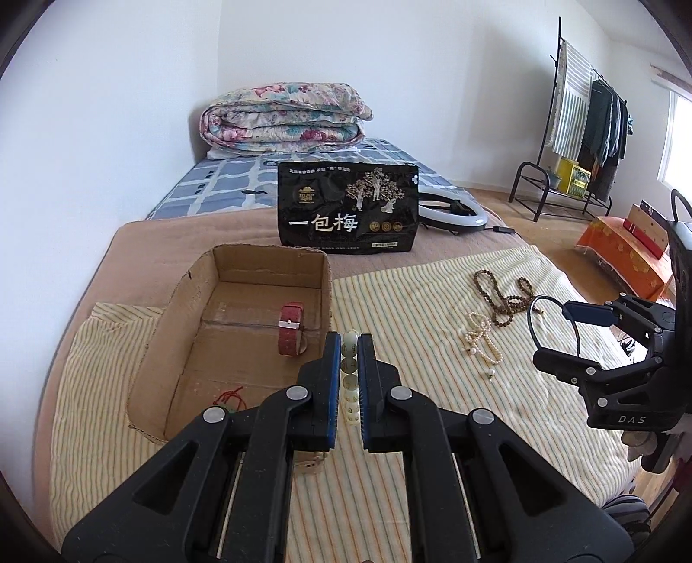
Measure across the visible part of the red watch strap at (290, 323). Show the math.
Physical size ≈ 5.4 cm
Edge pixels: (289, 355), (291, 302)
Size in pixels = √((291 - 289)² + (355 - 302)²) = 53 px
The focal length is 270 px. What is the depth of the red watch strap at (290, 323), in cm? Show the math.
Distance from the camera = focal length × physical size / size in pixels = 270 × 5.4 / 53 = 27.5 cm
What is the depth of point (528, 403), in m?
0.24
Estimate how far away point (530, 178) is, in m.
1.63
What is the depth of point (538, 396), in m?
0.25
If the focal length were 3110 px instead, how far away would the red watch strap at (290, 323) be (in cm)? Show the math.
Distance from the camera = focal length × physical size / size in pixels = 3110 × 5.4 / 53 = 316.9 cm
